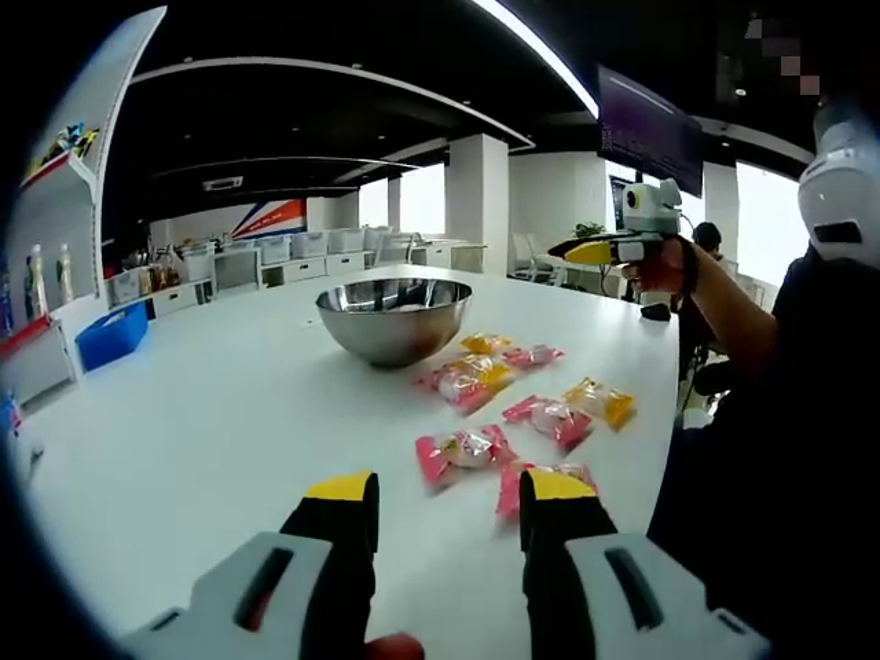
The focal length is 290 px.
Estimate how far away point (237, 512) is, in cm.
13.4
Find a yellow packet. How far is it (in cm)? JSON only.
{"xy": [591, 398], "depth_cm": 26.1}
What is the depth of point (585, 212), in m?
4.071
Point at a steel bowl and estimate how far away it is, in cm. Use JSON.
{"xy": [389, 322], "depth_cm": 27.7}
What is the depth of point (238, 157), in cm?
315.1
